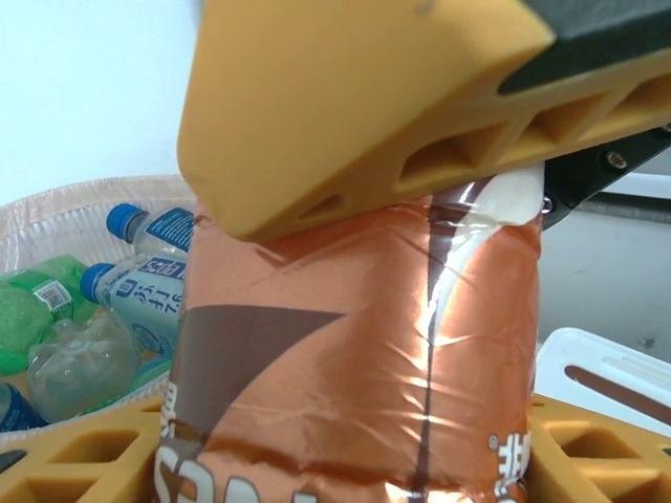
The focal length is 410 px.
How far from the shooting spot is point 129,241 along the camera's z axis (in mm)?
343

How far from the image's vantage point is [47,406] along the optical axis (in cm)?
24.1

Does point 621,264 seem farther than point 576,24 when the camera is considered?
Yes

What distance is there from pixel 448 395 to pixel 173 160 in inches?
25.22

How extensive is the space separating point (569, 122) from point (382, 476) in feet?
0.155

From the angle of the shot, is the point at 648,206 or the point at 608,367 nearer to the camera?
the point at 608,367

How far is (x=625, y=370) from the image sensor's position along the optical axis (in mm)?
410

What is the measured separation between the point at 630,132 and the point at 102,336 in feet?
0.945

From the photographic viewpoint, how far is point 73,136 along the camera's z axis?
1.605 ft

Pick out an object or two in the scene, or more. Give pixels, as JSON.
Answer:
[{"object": "blue-capped clear bottle", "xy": [158, 224]}]

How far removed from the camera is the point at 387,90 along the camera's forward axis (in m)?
0.035

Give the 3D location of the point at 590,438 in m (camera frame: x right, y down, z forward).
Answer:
(0.044, 0.032, 0.070)

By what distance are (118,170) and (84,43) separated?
15.3 cm

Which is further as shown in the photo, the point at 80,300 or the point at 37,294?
the point at 80,300

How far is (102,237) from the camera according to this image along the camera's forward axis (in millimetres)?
371

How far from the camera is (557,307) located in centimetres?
66.8

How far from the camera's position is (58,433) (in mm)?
70

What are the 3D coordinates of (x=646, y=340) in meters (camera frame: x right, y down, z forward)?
(0.477, 0.134, 0.617)
